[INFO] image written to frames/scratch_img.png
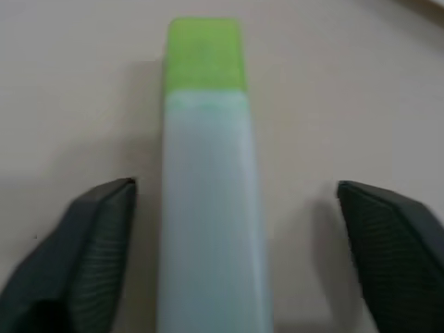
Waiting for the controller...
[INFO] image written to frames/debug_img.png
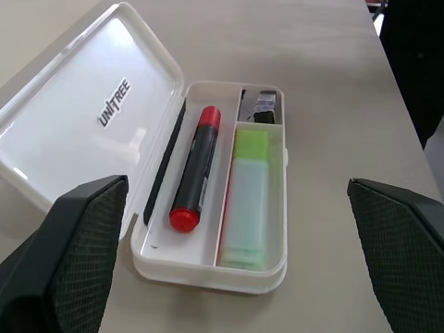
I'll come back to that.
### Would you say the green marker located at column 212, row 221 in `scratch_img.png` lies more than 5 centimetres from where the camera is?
yep

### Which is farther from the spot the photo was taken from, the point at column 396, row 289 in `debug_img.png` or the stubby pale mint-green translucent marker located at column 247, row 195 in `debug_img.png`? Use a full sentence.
The farther one is the stubby pale mint-green translucent marker located at column 247, row 195 in `debug_img.png`.

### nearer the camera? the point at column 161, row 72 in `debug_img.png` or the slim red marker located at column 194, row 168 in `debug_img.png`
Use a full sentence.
That would be the slim red marker located at column 194, row 168 in `debug_img.png`.

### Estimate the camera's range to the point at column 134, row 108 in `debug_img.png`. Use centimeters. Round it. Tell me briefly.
Somewhere near 26 centimetres.

